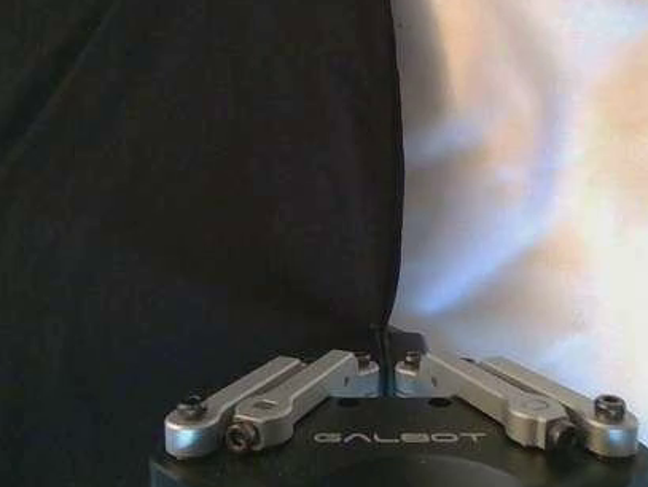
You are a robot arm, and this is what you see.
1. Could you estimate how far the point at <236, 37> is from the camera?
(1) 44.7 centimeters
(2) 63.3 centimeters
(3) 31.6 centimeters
3
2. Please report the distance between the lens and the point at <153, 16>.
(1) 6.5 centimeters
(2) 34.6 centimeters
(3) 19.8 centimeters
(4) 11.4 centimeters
2
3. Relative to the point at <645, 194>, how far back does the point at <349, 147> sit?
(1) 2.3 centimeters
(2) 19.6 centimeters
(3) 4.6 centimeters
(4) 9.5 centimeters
3
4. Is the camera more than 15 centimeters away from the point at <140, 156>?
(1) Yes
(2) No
1
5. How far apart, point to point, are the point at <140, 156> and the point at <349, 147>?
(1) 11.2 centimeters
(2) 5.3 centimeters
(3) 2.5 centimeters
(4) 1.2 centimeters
1
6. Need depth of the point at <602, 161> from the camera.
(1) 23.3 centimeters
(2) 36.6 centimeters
1
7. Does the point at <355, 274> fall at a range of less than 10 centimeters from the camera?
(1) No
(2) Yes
1
